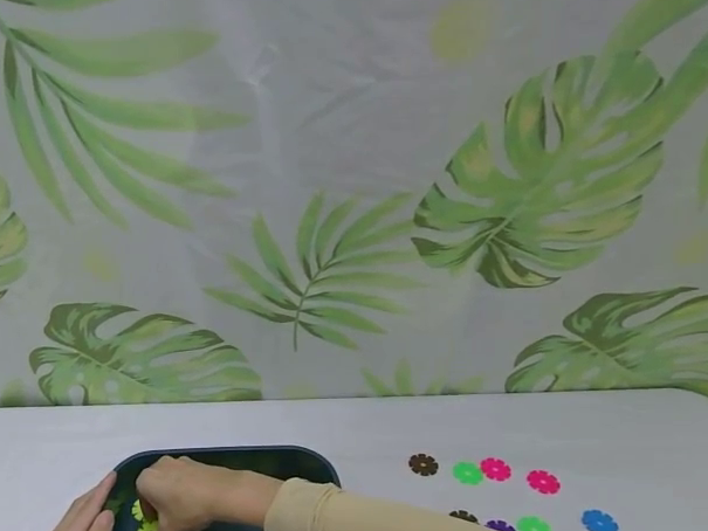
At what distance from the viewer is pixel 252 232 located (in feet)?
1.883

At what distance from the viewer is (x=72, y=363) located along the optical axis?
660mm

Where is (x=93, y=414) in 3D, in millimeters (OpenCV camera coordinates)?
(-346, 223, 695)

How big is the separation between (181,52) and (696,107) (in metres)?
0.438

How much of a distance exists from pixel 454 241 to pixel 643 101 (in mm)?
194

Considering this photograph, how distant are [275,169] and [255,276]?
0.139m

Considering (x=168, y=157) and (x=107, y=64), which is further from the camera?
(x=168, y=157)

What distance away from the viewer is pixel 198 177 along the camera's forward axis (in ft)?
1.740

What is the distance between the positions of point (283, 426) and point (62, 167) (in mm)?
442

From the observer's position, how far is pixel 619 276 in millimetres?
699

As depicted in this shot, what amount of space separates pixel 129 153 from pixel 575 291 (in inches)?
20.04

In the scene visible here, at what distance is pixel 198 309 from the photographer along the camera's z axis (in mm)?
630

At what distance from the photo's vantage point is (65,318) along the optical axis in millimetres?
619

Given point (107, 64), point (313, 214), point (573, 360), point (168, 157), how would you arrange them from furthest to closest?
point (573, 360)
point (313, 214)
point (168, 157)
point (107, 64)

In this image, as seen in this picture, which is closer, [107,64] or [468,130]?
[107,64]

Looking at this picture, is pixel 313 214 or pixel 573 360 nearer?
pixel 313 214

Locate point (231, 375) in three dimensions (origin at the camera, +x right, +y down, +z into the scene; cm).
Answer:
(-15.5, 15.7, 71.1)

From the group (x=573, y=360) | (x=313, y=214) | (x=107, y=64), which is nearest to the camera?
(x=107, y=64)

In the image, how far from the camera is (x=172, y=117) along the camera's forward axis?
49.5 cm

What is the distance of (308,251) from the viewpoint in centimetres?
60.6

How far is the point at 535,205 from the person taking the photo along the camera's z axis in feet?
2.065

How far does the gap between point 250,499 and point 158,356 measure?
10.83 inches

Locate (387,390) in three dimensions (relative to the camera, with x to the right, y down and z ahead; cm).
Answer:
(4.3, 18.2, 76.3)
